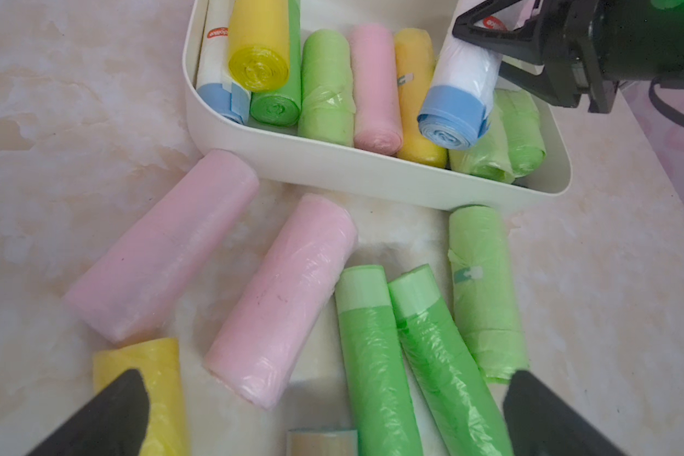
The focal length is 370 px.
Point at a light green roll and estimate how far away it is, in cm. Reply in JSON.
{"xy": [459, 399], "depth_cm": 25.6}
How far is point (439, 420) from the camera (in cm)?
26.4
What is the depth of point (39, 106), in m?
0.275
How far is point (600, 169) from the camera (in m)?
0.515
